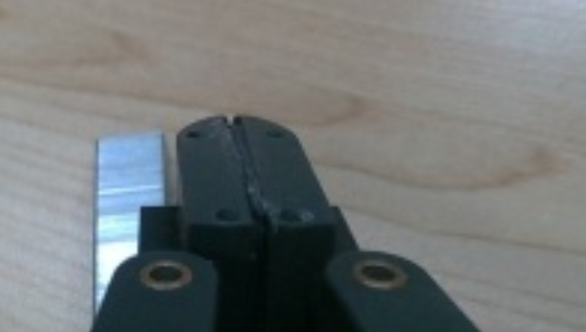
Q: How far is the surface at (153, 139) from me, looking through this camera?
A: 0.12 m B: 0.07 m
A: A
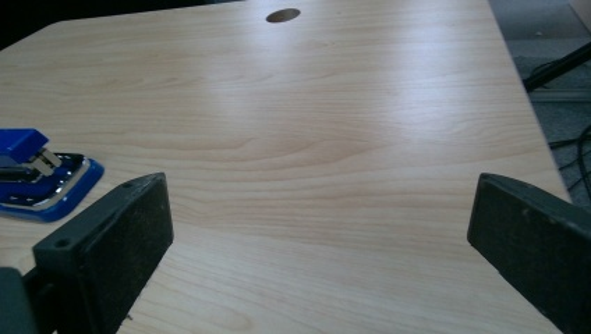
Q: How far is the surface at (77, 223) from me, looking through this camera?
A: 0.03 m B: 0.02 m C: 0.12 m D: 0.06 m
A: D
